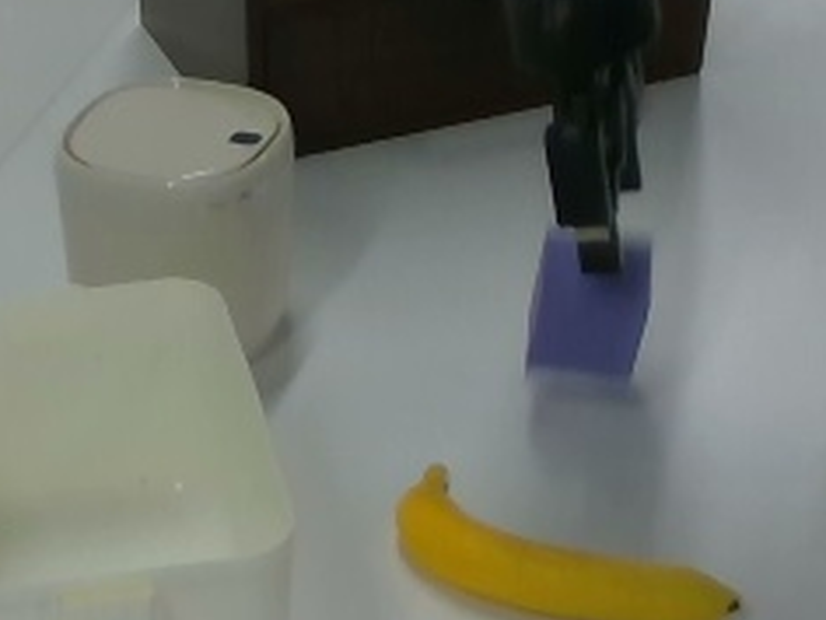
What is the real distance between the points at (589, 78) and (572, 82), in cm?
0.9
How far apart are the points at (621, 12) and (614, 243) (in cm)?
12.9
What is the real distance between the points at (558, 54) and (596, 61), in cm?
1.9
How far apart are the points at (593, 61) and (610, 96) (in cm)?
3.7
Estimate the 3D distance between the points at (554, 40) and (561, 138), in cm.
4.9
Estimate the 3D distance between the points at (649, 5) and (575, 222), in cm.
11.3
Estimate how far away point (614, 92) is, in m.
1.097
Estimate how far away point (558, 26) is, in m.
1.062
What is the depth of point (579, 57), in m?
1.068
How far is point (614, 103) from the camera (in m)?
1.098
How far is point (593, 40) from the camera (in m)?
1.061
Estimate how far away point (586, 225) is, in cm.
109.6
